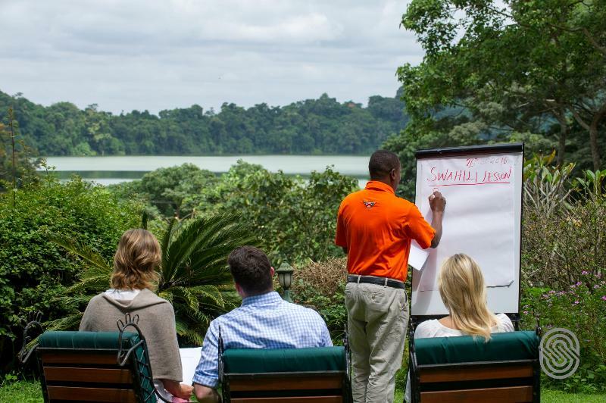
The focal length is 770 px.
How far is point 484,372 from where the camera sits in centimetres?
317

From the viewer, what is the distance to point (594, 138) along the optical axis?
27078 millimetres

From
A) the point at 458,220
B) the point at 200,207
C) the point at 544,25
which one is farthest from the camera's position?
the point at 544,25

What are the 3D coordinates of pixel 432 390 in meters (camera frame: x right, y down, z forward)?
(0.53, 0.78, 3.17)

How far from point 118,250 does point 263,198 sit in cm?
813

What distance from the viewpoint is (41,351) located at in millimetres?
3461

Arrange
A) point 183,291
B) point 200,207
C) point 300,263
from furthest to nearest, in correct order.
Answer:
point 200,207 → point 300,263 → point 183,291

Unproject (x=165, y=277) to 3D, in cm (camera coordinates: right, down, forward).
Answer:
(-131, 72, 729)

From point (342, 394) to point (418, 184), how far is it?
214 cm

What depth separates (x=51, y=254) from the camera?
22.9 feet

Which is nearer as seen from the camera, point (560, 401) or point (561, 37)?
point (560, 401)

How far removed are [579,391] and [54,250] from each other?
468 centimetres

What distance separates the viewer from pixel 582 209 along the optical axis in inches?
298

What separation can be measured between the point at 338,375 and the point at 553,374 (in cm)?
376

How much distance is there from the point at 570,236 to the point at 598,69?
17.6 meters

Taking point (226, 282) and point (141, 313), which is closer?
point (141, 313)

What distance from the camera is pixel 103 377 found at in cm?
340

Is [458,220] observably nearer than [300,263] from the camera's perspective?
Yes

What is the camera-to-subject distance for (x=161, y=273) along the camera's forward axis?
723 cm

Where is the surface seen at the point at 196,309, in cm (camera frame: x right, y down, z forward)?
(-94, 96, 680)

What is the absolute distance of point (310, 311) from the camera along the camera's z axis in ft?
11.1

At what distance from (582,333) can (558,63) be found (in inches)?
718

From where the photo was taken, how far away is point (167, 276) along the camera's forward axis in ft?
24.0
